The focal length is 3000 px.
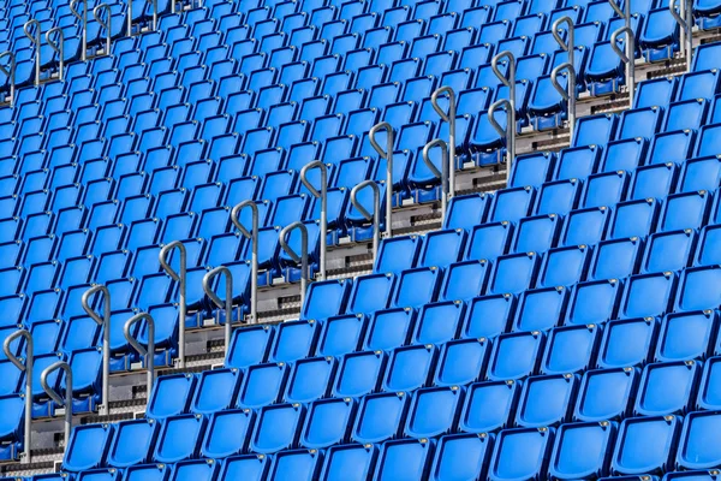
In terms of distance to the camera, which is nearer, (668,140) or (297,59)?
(668,140)

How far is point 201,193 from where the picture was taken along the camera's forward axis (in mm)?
21187

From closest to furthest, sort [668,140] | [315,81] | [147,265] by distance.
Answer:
[668,140] → [147,265] → [315,81]

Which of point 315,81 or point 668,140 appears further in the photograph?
point 315,81

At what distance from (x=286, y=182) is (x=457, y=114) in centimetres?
125

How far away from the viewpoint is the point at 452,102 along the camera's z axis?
61.4 feet

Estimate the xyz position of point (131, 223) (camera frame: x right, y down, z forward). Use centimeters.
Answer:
(-161, -12, 2108)

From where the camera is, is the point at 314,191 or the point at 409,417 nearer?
the point at 409,417

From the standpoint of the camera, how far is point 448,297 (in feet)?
51.9

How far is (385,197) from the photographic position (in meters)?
18.9

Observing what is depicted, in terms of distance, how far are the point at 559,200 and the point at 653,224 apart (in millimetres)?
1247

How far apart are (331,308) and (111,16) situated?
47.8 feet

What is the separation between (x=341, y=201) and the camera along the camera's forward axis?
1895 cm

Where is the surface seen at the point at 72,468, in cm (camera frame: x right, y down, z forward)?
(-150, 119, 1566)

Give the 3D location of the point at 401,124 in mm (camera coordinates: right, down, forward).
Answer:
(286, -801, 20734)

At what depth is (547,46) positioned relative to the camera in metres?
21.4

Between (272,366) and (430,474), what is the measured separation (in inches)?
107

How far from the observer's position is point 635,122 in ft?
57.8

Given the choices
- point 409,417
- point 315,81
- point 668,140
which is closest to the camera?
point 409,417

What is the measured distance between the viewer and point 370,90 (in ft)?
73.3

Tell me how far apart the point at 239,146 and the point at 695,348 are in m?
9.85

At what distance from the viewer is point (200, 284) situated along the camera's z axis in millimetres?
18469

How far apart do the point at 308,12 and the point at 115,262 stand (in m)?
7.06
